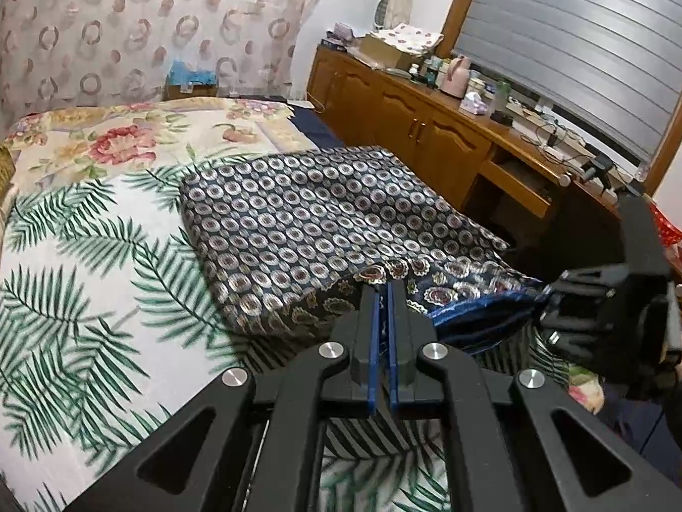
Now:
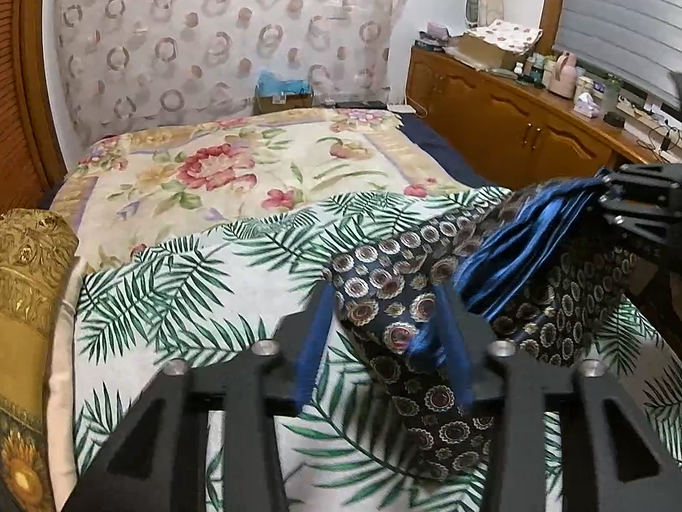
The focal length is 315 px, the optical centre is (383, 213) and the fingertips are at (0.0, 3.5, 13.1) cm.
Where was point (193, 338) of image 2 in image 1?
[85, 230]
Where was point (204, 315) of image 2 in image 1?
[95, 217]
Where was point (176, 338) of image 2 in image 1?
[74, 231]
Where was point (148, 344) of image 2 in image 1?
[54, 236]
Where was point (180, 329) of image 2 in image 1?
[78, 225]
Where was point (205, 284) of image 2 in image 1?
[99, 199]
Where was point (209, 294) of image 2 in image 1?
[100, 204]
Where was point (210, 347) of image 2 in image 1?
[95, 235]
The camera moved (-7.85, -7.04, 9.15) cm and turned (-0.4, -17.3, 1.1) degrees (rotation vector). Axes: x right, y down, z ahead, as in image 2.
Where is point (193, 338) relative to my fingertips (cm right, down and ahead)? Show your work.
Match in image 1: (85, 230)
Lens distortion: too large to triangulate
Estimated depth ≈ 18.4 cm
Right of the camera ≈ -13.7 cm
Down from the camera ≈ 9.0 cm
Offset = (right, down, depth) - fingertips = (-13.7, 9.0, 18.4) - (0.0, 3.5, 13.1) = (-13.7, 5.5, 5.3) cm
Would closing now pinch that exact spot? no
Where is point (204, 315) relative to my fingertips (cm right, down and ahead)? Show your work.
Match in image 1: (95, 217)
Lens distortion: too large to triangulate
Estimated depth ≈ 20.2 cm
Right of the camera ≈ -13.6 cm
Down from the camera ≈ 7.7 cm
Offset = (right, down, depth) - fingertips = (-13.6, 7.7, 20.2) - (0.0, 3.5, 13.1) = (-13.6, 4.2, 7.1) cm
Would closing now pinch that exact spot? no
